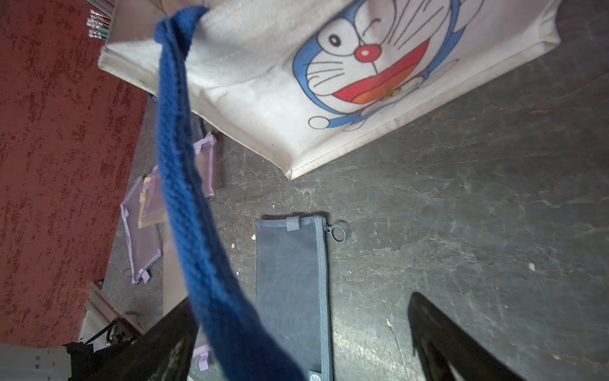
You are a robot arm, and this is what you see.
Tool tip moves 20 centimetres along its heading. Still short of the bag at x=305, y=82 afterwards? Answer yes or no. No.
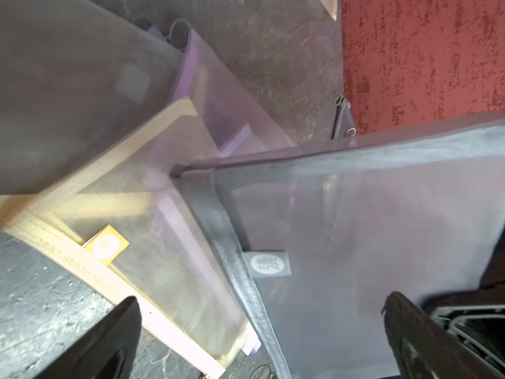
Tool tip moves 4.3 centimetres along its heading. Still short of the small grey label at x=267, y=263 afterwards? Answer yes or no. No.
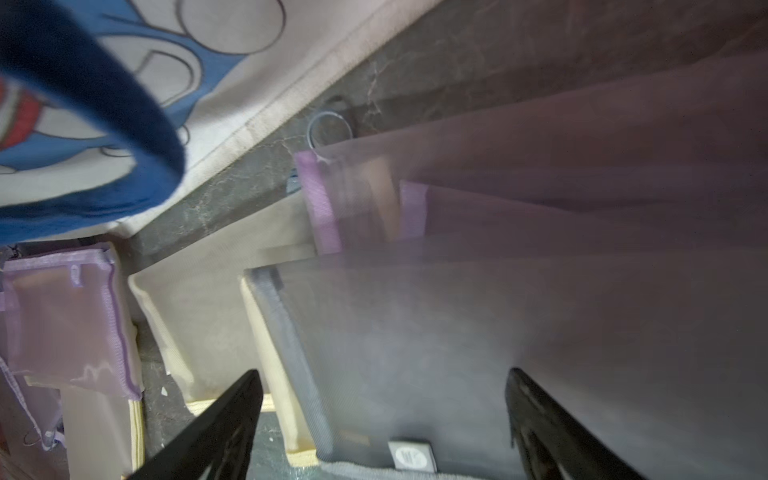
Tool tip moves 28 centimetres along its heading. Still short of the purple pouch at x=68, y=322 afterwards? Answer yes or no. No.
